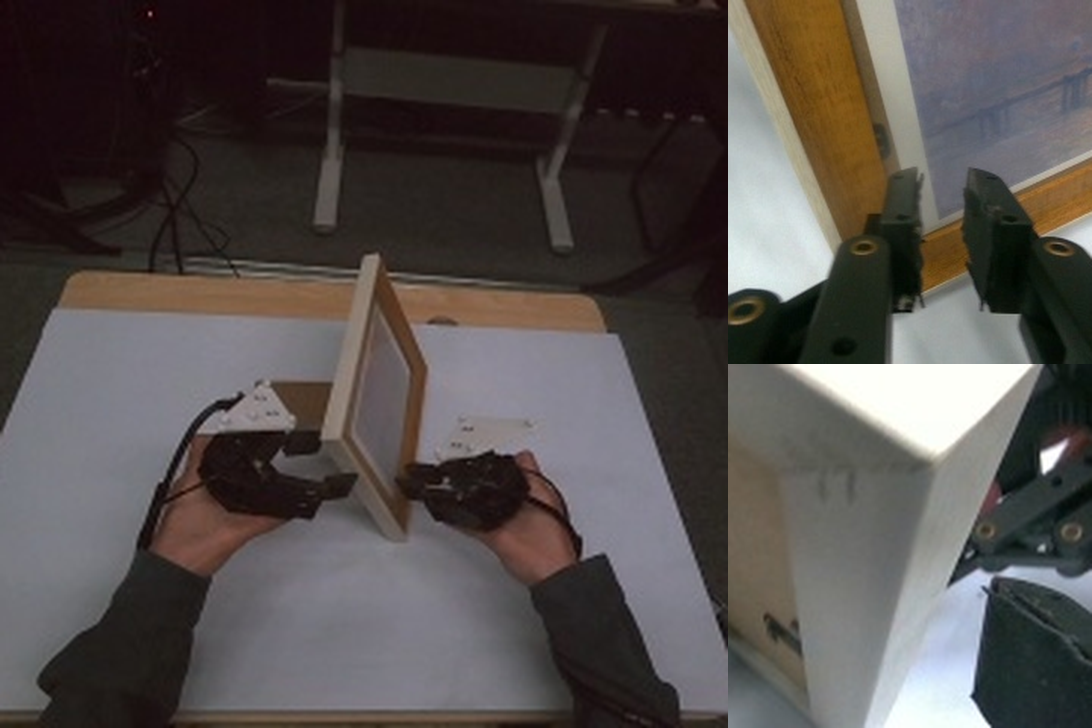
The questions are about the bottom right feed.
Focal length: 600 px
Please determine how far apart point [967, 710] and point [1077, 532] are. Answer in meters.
about 0.119 m
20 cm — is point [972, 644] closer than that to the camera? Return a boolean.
false
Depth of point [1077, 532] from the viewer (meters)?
about 0.181 m
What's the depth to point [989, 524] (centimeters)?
about 18.9 cm
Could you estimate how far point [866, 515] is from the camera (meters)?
about 0.074 m
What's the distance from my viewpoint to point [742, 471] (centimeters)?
about 9.7 cm
